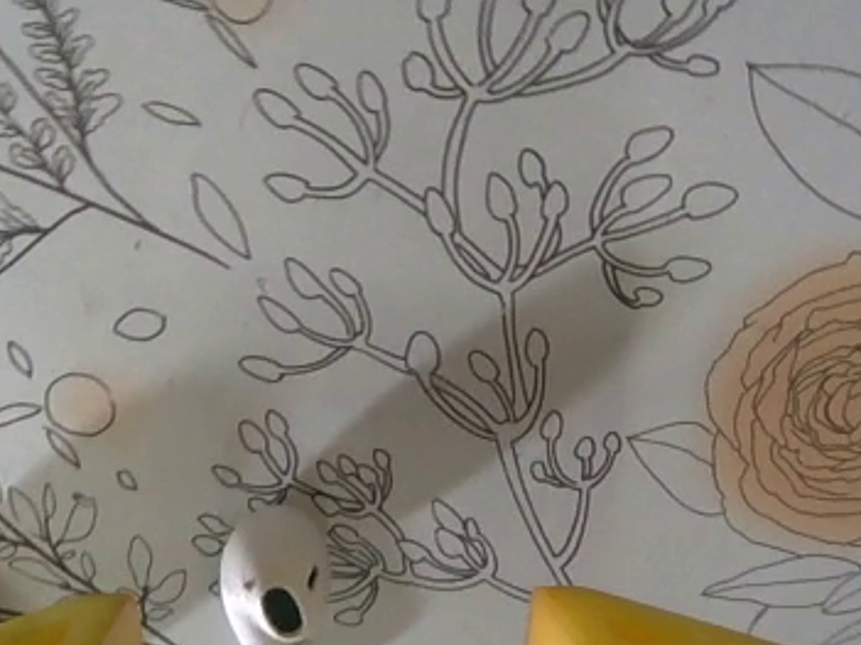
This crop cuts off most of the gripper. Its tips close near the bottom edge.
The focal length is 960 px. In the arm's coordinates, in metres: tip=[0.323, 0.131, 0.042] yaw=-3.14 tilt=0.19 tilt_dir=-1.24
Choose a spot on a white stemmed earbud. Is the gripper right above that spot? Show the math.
White stemmed earbud: at (275, 555)
Where the gripper would land: (346, 488)
Error right in the image ≈ -0.008 m
Error up in the image ≈ -0.005 m
Image right, in the arm's axes = (cos(yaw), sin(yaw)) = (cos(-3.14), sin(-3.14)) = (-1.000, -0.002)
Image up, in the arm's axes = (-sin(yaw), cos(yaw)) = (0.002, -1.000)
Move = error right × image right + error up × image up = -0.008 × (-1.000, -0.002) + (-0.005) × (0.002, -1.000) = (0.008, 0.005) m
Target = tip + move = (0.323, 0.131) + (0.008, 0.005) = (0.331, 0.136) m
Length of the move = √(0.008² + 0.005²) = 0.009 m
Lined up (within 0.02 m)? 0.009 < 0.02, so yes
